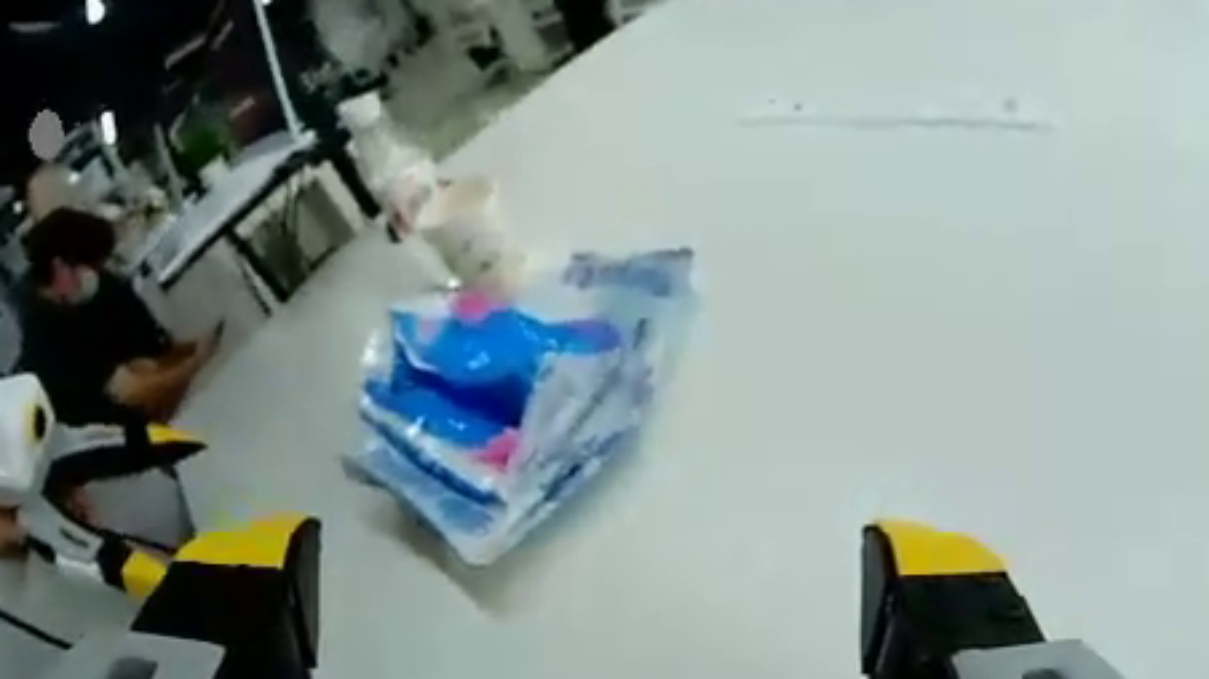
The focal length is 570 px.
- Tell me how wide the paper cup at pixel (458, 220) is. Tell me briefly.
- I'd say 54 mm.
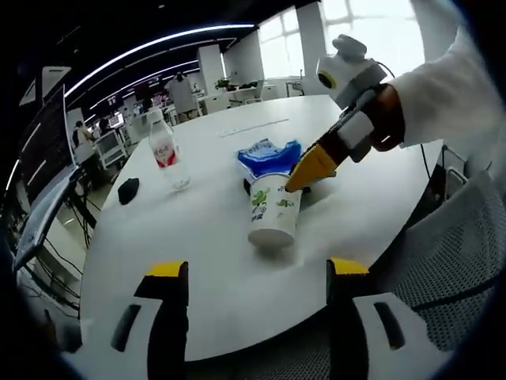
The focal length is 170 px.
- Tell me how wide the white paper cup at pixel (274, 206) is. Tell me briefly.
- I'd say 55 mm.
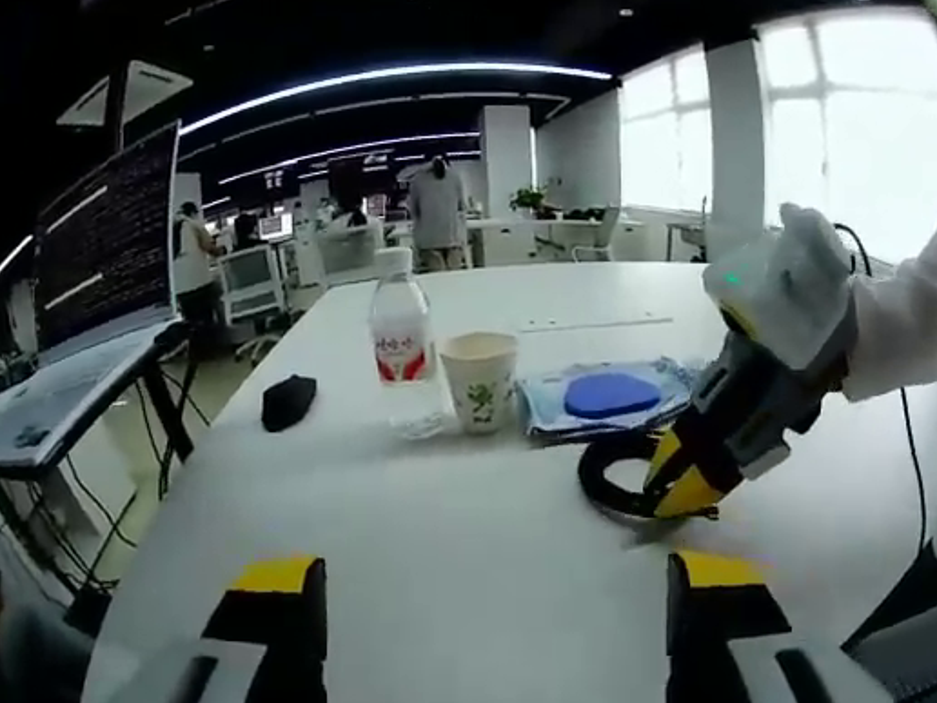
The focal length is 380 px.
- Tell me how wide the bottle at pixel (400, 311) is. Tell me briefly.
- I'd say 48 mm.
